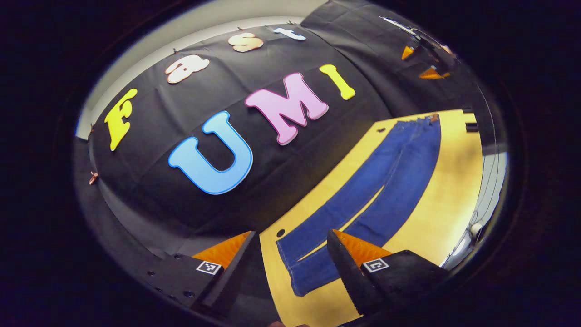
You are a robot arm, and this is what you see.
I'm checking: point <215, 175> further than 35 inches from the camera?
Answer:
No
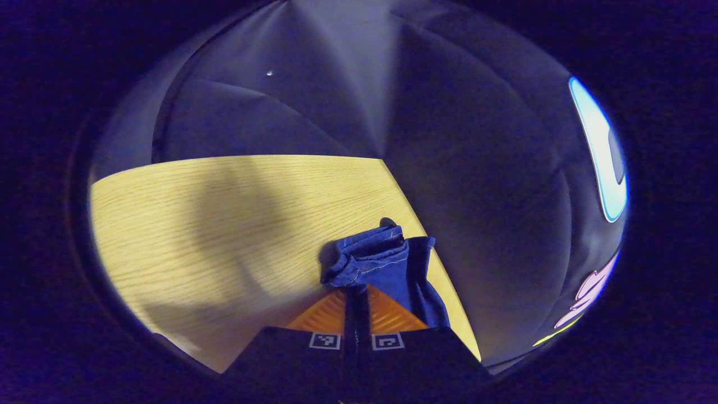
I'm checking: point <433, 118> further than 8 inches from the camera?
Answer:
Yes
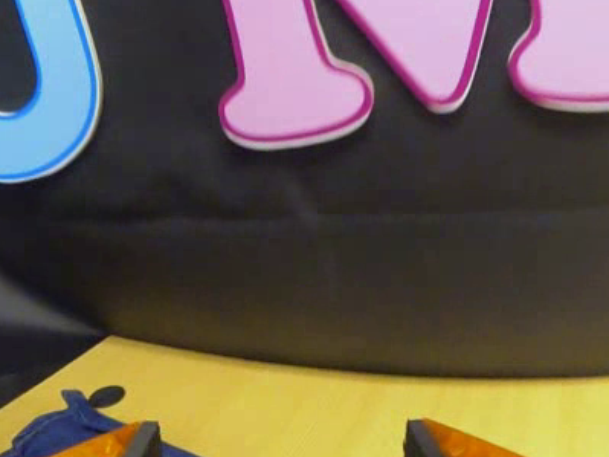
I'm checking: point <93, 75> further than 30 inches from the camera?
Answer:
No
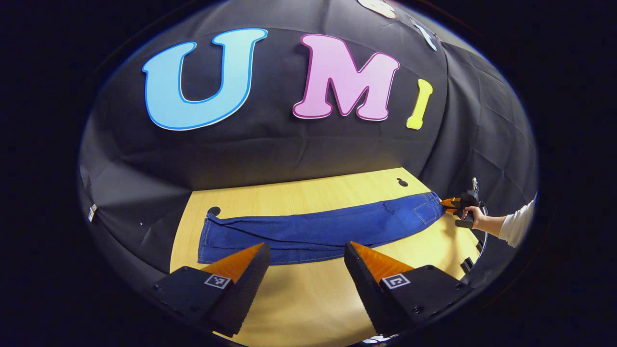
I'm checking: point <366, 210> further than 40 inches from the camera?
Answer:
No
